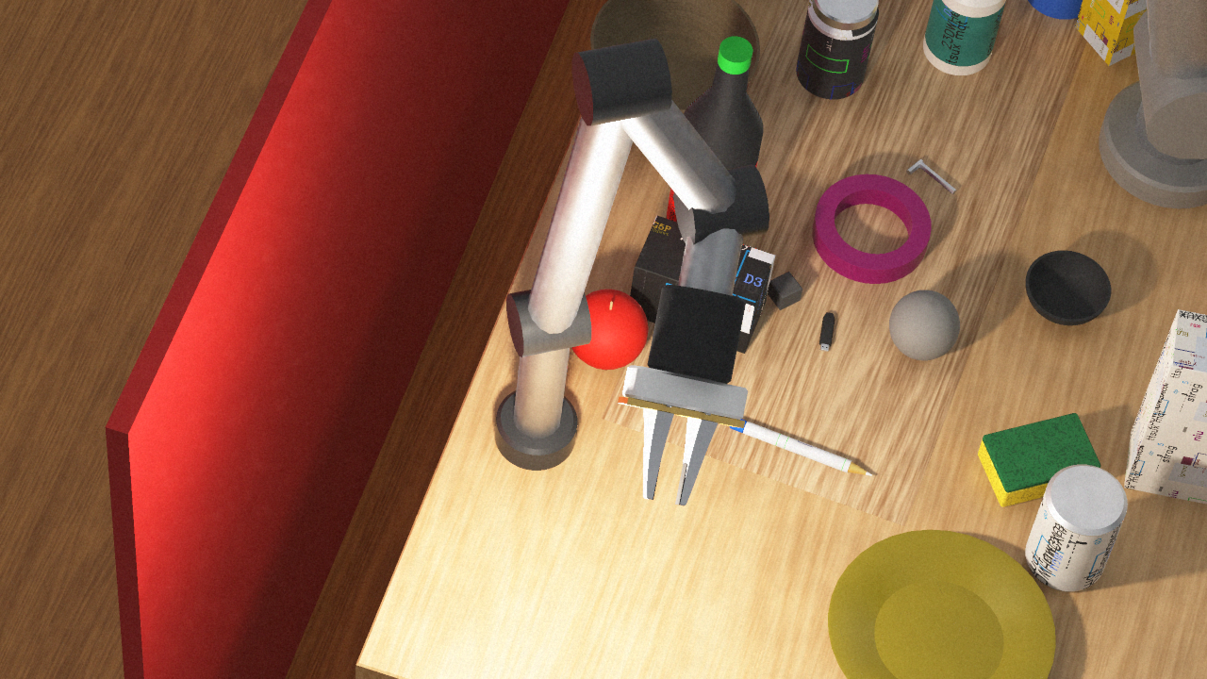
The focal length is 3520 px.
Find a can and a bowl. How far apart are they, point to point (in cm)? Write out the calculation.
Can: at (1076, 527), depth ≈ 312.4 cm
Bowl: at (1067, 288), depth ≈ 339.6 cm
Offset in the image plane ≈ 21.8 cm
Depth offset = 339.6 - 312.4 = 27.2 cm
Distance = √(offset in the image plane² + depth offset²) = √(21.8² + 27.2²) = 34.9 cm
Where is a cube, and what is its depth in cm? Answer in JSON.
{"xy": [785, 290], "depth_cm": 334.5}
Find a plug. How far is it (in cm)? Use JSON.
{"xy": [827, 331], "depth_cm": 334.4}
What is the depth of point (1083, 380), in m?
3.343
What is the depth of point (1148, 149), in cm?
345.2
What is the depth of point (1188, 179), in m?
3.440
